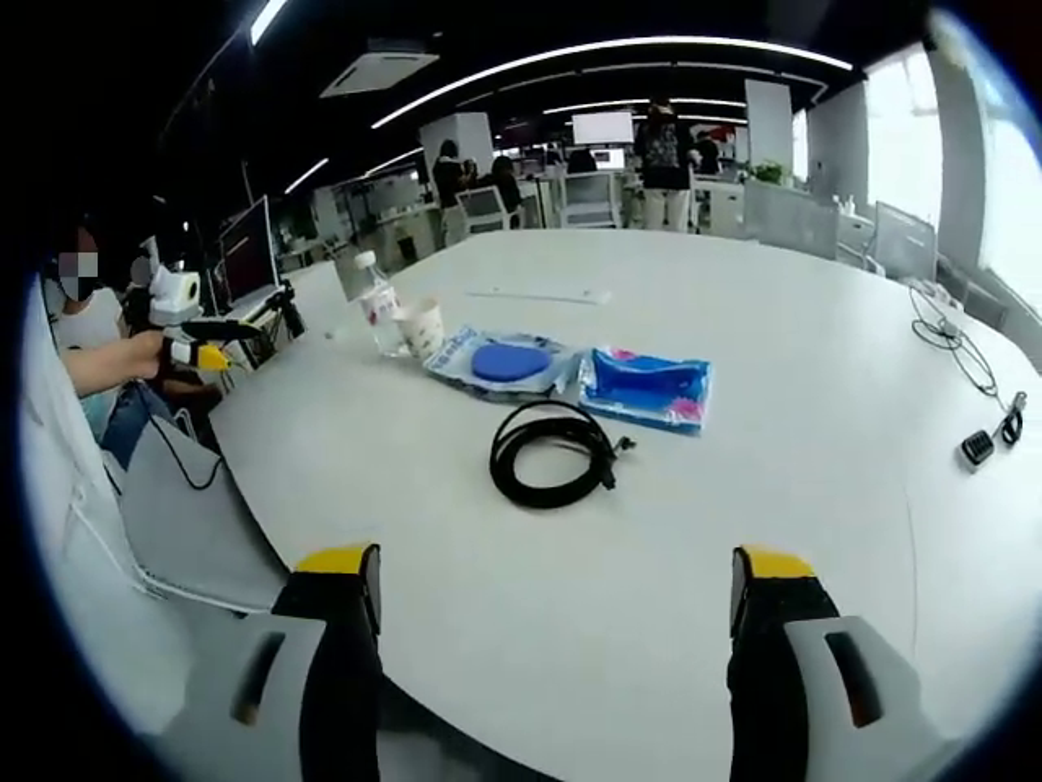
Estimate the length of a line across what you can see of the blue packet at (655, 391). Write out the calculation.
True span ≈ 13.8 cm
Edge pixels: (578, 381), (707, 398)
Span in the image = √((707 - 578)² + (398 - 381)²) = 130 px
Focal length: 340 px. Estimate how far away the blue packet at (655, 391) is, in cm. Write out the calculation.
Depth = focal length × true span / span in the image = 340 × 13.8 / 130 = 36.1 cm
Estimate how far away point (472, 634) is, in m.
0.19
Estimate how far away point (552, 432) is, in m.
0.33
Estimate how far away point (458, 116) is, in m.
3.66
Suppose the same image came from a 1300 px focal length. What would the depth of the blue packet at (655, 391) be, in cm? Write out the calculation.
Depth = focal length × true span / span in the image = 1300 × 13.8 / 130 = 138.0 cm
